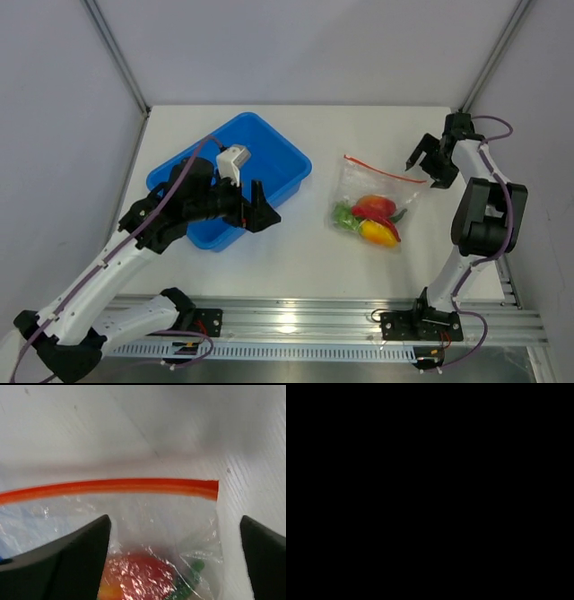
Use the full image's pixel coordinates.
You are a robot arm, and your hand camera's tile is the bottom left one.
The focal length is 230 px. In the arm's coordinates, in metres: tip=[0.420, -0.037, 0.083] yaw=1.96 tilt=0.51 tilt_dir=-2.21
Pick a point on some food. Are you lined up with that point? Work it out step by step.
Food: pixel (138, 580)
Going straight down, the gripper lands at: (194, 493)
Gap right in the image ≈ -0.060 m
Gap up in the image ≈ -0.113 m
Image right, in the arm's axes = (cos(yaw), sin(yaw)) = (cos(1.96), sin(1.96)) = (-0.379, 0.925)
Image up, in the arm's axes = (-sin(yaw), cos(yaw)) = (-0.925, -0.379)
Move = gap right × image right + gap up × image up = -0.060 × (-0.379, 0.925) + (-0.113) × (-0.925, -0.379) = (0.127, -0.013) m
Target = tip + move = (0.420, -0.037) + (0.127, -0.013) = (0.547, -0.050) m
Length of the move = √(0.127² + (-0.013)²) = 0.128 m
Lined up (within 0.02 m)? 0.128 ≥ 0.02, so no
